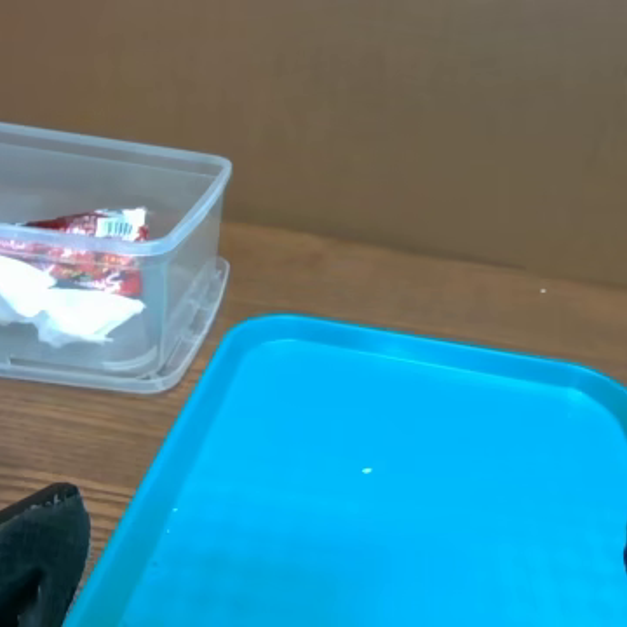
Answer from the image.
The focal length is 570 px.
The distance from the fingertips to the tray at x=399, y=478 is two hundred forty millimetres.
Lining my fingers up with the red snack wrapper takes a sideways move of one hundred fifty-six millimetres to the left.
Depth-wise, along the approach, the red snack wrapper lies in front of the fingers by two hundred twenty-eight millimetres.
